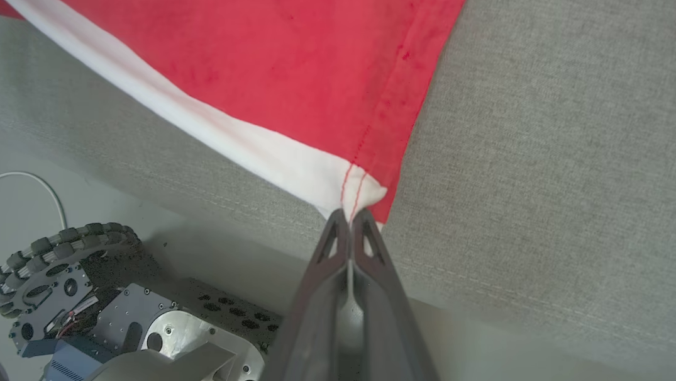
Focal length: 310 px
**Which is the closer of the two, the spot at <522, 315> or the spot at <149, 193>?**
The spot at <522, 315>

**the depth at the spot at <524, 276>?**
15.1 centimeters

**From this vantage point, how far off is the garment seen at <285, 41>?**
17.7 centimeters

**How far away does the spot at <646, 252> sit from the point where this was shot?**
13.8 centimeters

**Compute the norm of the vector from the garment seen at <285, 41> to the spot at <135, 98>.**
9.3 centimeters

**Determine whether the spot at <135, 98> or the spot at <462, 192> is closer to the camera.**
The spot at <462, 192>

